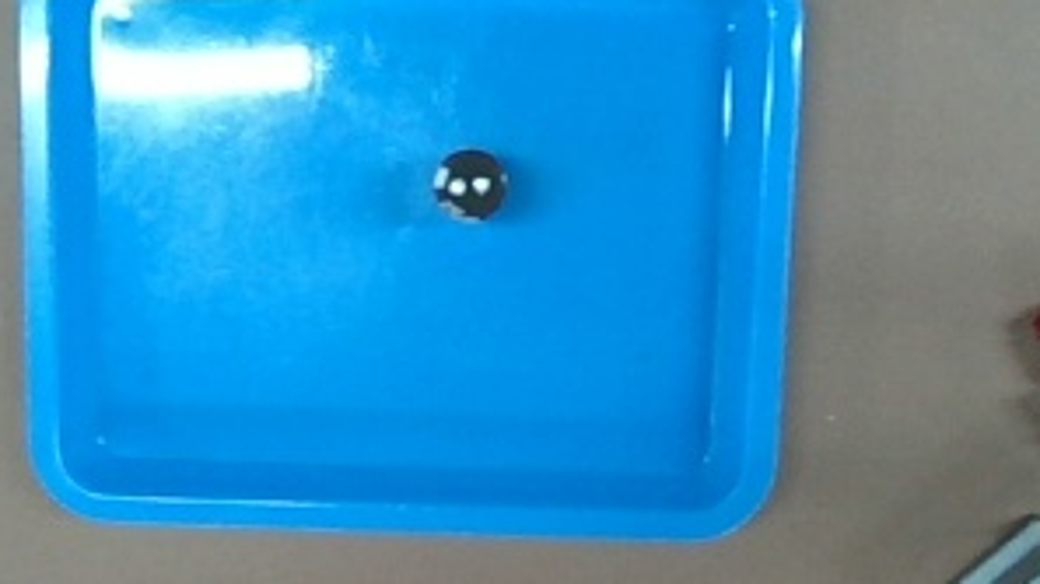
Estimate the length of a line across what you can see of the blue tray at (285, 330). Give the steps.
Physical span ≈ 33.3 cm
Edges: (24, 221), (788, 237)
Apparent span = √((788 − 24)² + (237 − 221)²) = 764 px
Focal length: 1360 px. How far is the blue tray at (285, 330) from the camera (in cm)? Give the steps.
Distance from the camera = focal length × physical span / apparent span = 1360 × 33.3 / 764 = 59.3 cm
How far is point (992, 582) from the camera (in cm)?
62.3
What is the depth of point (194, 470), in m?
0.63
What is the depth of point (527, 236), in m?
0.62
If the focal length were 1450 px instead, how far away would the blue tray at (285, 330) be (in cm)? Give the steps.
Distance from the camera = focal length × physical span / apparent span = 1450 × 33.3 / 764 = 63.2 cm
